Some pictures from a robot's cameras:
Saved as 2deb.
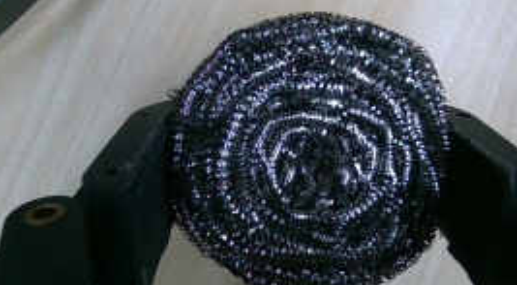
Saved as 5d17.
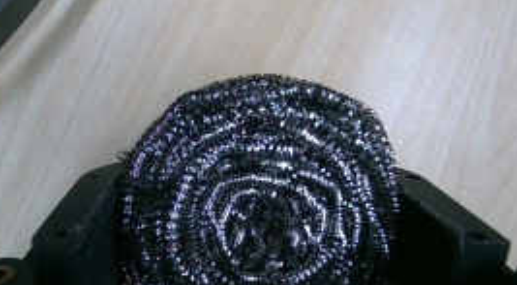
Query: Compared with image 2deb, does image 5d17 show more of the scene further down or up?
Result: up
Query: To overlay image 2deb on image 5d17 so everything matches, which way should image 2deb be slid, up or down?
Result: down
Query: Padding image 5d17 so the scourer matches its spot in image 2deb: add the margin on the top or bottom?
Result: bottom
